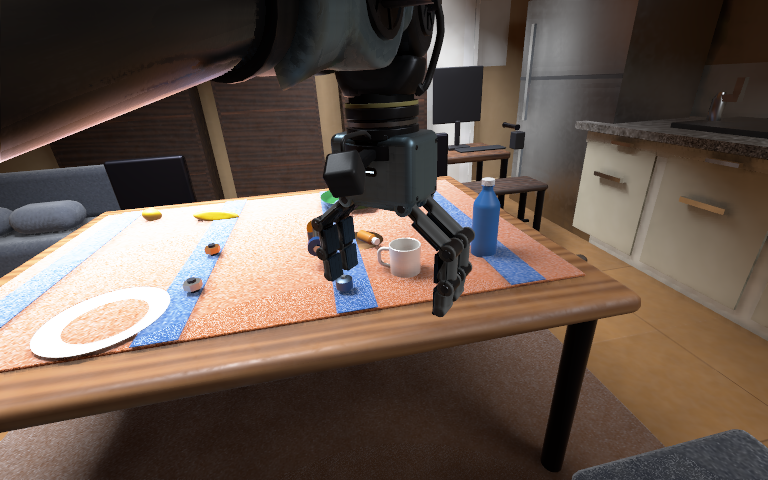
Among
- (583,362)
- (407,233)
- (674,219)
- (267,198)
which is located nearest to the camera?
(583,362)

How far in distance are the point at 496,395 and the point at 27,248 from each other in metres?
3.131

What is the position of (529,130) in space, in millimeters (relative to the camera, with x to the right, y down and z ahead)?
(1408, -1060, 3410)

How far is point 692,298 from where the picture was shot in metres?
2.078

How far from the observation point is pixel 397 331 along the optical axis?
0.782m

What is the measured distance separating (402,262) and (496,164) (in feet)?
12.203

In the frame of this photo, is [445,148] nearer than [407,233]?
No

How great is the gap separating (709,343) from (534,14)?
2.875m

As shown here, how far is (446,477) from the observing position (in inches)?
47.61

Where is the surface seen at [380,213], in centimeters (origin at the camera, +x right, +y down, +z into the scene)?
(-1.4, -11.0, 146.0)

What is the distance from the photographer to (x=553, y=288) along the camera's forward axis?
0.905 meters

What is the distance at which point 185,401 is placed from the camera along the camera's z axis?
5.130 feet

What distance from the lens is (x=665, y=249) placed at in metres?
2.187

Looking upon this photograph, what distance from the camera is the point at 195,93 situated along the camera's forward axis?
10.714 feet

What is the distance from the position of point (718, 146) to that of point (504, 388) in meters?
1.615

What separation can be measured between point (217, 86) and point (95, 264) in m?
2.462

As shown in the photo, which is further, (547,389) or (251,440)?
(547,389)

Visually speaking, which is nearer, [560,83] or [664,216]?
[664,216]

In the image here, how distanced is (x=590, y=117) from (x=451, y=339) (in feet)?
8.539

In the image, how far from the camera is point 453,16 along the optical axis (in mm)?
3465

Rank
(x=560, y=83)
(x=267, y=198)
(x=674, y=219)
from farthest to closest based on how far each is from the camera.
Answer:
(x=560, y=83) → (x=674, y=219) → (x=267, y=198)

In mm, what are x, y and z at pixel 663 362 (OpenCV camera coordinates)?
(1309, 574, 1650)

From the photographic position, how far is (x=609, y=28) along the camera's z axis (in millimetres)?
2391
